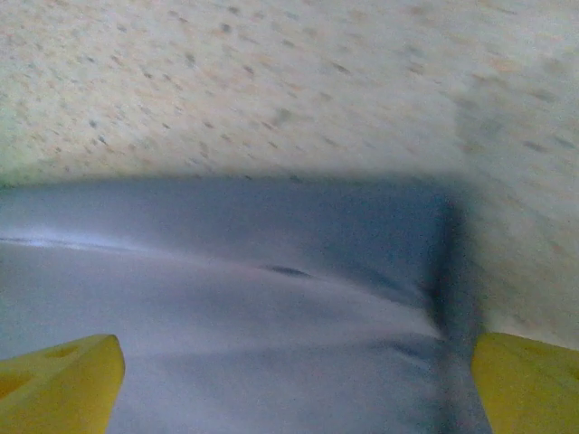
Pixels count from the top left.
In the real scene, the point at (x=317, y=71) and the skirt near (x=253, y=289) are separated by 8.7 cm, point to point.
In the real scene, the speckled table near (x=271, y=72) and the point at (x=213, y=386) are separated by 14.3 cm, point to point.
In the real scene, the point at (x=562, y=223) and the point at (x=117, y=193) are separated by 18.1 cm, point to point.
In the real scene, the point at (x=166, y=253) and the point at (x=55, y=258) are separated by 10.2 cm, point to point.
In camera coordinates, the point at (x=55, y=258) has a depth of 22.0 cm.
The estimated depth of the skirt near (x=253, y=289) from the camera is 14.6 cm.
